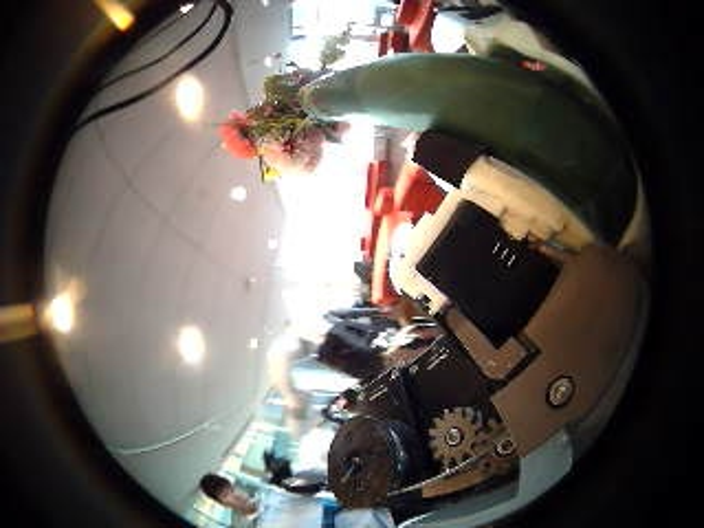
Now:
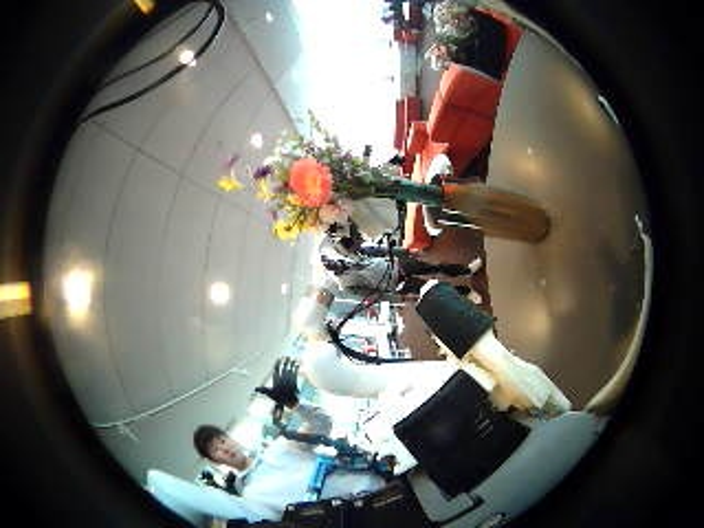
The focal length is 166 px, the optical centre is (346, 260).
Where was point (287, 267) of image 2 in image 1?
[257, 321]
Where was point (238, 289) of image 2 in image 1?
[210, 342]
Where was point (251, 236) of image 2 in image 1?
[225, 289]
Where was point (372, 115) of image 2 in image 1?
[346, 176]
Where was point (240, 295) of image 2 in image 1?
[212, 349]
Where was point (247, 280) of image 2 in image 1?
[219, 334]
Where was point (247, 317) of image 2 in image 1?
[218, 373]
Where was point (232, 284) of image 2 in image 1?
[204, 338]
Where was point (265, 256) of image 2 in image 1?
[237, 310]
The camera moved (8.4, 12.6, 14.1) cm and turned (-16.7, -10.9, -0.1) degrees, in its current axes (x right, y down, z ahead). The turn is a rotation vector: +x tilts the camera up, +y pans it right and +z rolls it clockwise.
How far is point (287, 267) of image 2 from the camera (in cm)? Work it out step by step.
Same point in image 1: (257, 321)
Lens distortion: too large to triangulate
Depth by eye ≈ 345.2 cm
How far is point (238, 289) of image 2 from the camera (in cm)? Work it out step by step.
Same point in image 1: (210, 342)
Lens distortion: too large to triangulate
Depth by eye ≈ 208.2 cm
